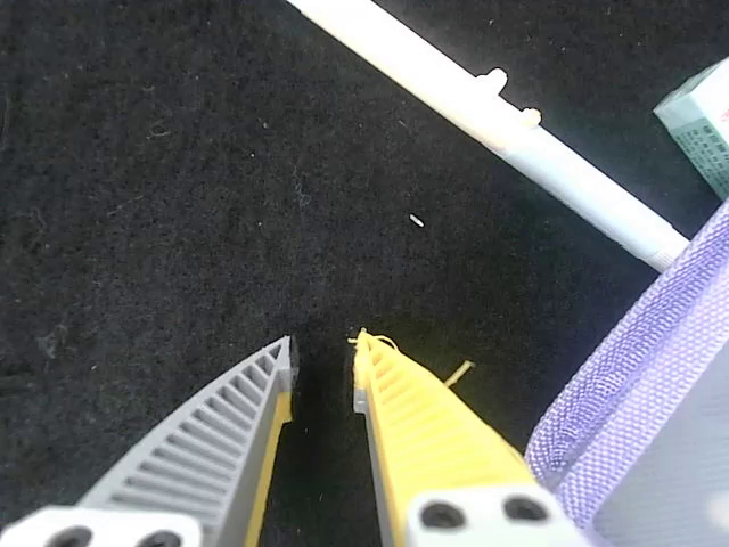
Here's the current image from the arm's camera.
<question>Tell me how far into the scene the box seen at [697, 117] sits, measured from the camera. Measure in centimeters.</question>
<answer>Around 13.8 cm</answer>
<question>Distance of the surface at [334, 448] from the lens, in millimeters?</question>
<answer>Around 131 mm</answer>
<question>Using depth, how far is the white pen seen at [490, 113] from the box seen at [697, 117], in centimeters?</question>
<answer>Around 5.7 cm</answer>
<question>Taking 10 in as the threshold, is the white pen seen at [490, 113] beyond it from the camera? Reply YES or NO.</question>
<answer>NO</answer>
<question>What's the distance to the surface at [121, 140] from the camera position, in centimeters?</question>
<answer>Around 12.8 cm</answer>
